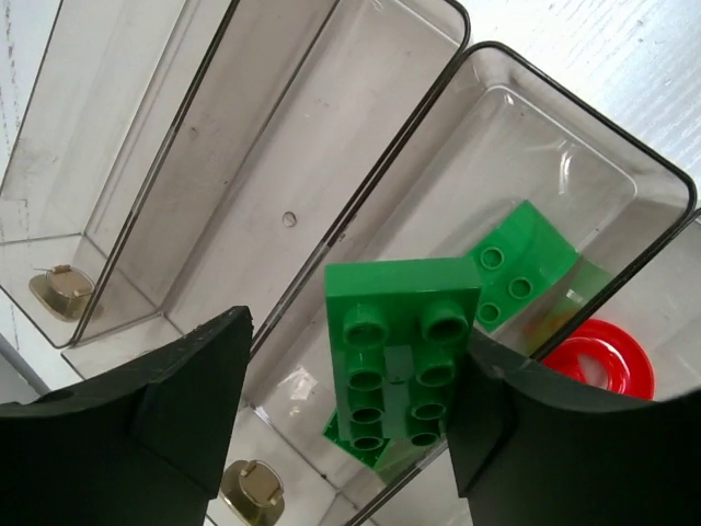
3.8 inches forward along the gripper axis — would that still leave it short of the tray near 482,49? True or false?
false
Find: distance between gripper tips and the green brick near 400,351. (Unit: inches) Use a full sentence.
The green brick near 400,351 is located 2.2 inches from the end effector's fingertips.
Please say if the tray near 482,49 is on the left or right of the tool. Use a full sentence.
For alignment with the tray near 482,49, the direction of travel is right.
